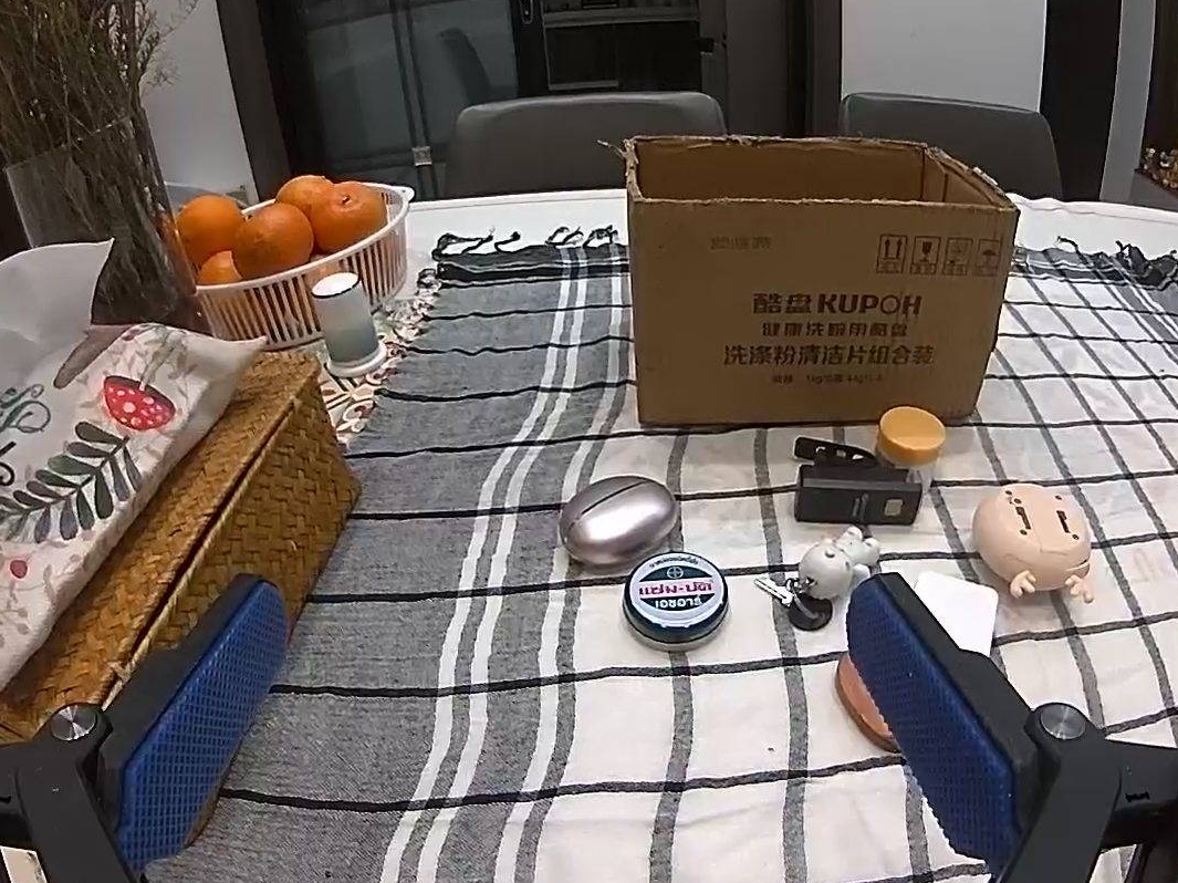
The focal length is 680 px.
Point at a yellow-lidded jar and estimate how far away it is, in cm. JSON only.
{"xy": [908, 437], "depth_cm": 33.9}
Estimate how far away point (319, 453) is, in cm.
35.3
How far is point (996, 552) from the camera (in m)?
0.280
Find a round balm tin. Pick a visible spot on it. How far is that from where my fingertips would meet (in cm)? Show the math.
Where the fingertips would meet: pixel (565, 563), depth ≈ 13.1 cm
Round balm tin: pixel (676, 600), depth ≈ 29.6 cm
Forward = object depth - fingertip depth = 29.6 - 13.1 = 16.5 cm
Right of the fingertips ≈ 5.0 cm
Down from the fingertips ≈ 6.2 cm
Distance = sqrt(forward^2 + right^2 + down^2) = sqrt(16.5^2 + 5.0^2 + 6.2^2) = 18.3 cm
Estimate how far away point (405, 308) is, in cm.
59.4
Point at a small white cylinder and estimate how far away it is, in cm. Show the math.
Pixel: (344, 321)
Edges: (335, 273), (361, 375)
Apparent size = sqrt((361 - 335)^2 + (375 - 273)^2) = 105 px
Physical size ≈ 8.2 cm
Distance from the camera = focal length * physical size / apparent size = 680 * 8.2 / 105 = 53.1 cm
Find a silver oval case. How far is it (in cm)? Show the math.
Pixel: (618, 510)
Edges: (567, 552), (668, 490)
Apparent size = sqrt((668 - 567)^2 + (552 - 490)^2) = 119 px
Physical size ≈ 6.1 cm
Distance from the camera = focal length * physical size / apparent size = 680 * 6.1 / 119 = 34.9 cm
